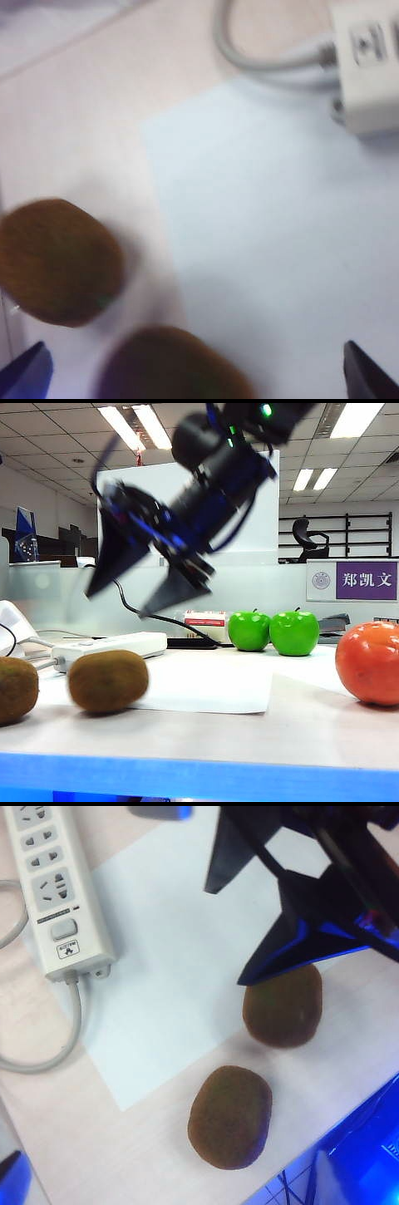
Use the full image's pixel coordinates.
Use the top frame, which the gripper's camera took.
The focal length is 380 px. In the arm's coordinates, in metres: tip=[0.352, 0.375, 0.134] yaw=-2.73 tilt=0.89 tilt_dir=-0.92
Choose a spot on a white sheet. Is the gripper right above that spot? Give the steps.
White sheet: at (309, 250)
Going straight down, the gripper lands at: (270, 332)
Offset right in the image ≈ 0.021 m
Offset up in the image ≈ 0.040 m
Image right, in the arm's axes = (cos(yaw), sin(yaw)) = (cos(-2.73), sin(-2.73)) = (-0.916, -0.400)
Image up, in the arm's axes = (-sin(yaw), cos(yaw)) = (0.400, -0.916)
Move = offset right × image right + offset up × image up = 0.021 × (-0.916, -0.400) + 0.040 × (0.400, -0.916) = (-0.003, -0.045) m
Goal = tip + move = (0.352, 0.375) + (-0.003, -0.045) = (0.349, 0.330) m
Distance to move = √((-0.003)² + (-0.045)²) = 0.045 m
Lined up (within 0.02 m)? 0.045 ≥ 0.02, so no
